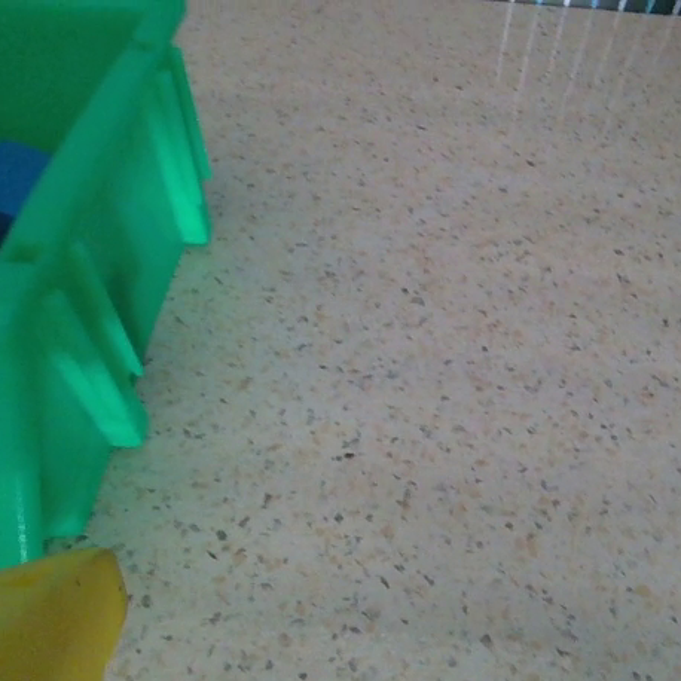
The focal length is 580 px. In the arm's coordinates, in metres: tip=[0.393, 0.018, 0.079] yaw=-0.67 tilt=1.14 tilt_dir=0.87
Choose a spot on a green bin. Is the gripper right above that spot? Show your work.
Green bin: pixel (64, 281)
Spot straight below the gripper: (391, 669)
Offset right in the image ≈ -0.075 m
Offset up in the image ≈ 0.062 m
Image right, in the arm's axes = (cos(yaw), sin(yaw)) = (cos(-0.67), sin(-0.67)) = (0.784, -0.621)
Image up, in the arm's axes = (-sin(yaw), cos(yaw)) = (0.621, 0.784)
Move = offset right × image right + offset up × image up = -0.075 × (0.784, -0.621) + 0.062 × (0.621, 0.784) = (-0.020, 0.095) m
Goal = tip + move = (0.393, 0.018) + (-0.020, 0.095) = (0.373, 0.113) m
Length of the move = √((-0.020)² + 0.095²) = 0.097 m
Lined up (within 0.02 m)? 0.097 ≥ 0.02, so no
